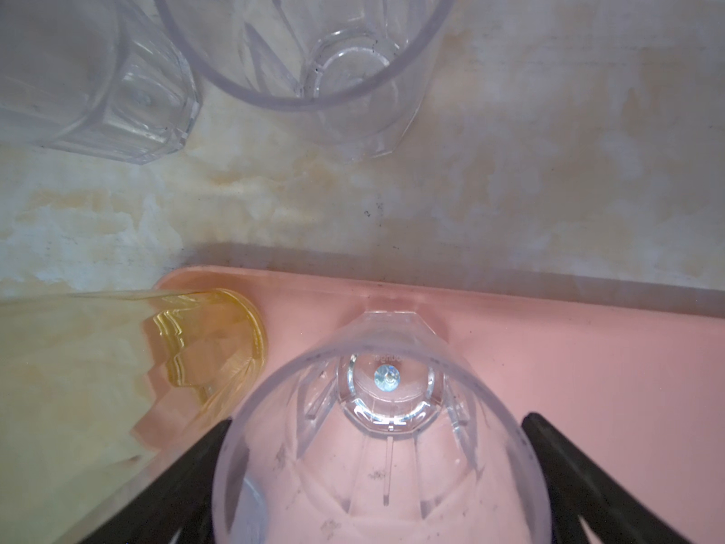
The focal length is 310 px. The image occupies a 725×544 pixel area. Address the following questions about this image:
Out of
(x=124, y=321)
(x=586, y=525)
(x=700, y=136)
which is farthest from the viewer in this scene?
(x=700, y=136)

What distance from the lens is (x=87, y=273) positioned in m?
0.191

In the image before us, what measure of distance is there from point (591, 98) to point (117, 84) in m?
0.215

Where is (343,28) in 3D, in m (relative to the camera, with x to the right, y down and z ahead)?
(-0.010, -0.122, 0.159)

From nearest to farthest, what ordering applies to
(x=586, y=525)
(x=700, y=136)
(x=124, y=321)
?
(x=586, y=525)
(x=124, y=321)
(x=700, y=136)

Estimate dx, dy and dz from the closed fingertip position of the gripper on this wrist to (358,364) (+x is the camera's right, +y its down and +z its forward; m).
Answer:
(-0.006, 0.000, 0.071)

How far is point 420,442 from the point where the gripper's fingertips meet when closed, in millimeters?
74

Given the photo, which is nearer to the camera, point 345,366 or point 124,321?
point 124,321

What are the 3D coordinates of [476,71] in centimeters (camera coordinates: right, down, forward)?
(6.0, -9.8, 15.0)

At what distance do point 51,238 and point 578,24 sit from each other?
315 mm

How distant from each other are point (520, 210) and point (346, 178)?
3.66 inches

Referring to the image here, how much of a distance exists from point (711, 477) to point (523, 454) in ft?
0.535

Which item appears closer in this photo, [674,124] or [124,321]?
[124,321]

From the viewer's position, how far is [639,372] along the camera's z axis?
0.147 metres

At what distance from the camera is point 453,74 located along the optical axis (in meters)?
0.152

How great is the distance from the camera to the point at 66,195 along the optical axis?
0.190 meters

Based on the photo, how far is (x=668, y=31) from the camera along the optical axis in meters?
0.136

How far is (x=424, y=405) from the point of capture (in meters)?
0.164

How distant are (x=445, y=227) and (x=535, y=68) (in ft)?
0.289

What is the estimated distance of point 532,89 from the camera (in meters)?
0.147

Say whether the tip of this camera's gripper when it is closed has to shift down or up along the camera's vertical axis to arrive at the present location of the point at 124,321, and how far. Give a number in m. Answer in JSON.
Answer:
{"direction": "up", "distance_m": 0.032}

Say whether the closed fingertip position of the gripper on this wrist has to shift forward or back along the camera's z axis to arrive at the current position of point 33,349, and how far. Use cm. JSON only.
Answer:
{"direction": "back", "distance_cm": 2.3}

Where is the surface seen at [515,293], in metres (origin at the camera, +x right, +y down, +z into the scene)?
(0.081, 0.010, 0.156)

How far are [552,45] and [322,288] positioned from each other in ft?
0.546

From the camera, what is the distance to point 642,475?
0.495 feet

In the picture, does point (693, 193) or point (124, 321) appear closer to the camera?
point (124, 321)

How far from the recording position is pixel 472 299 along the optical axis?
15.6 cm
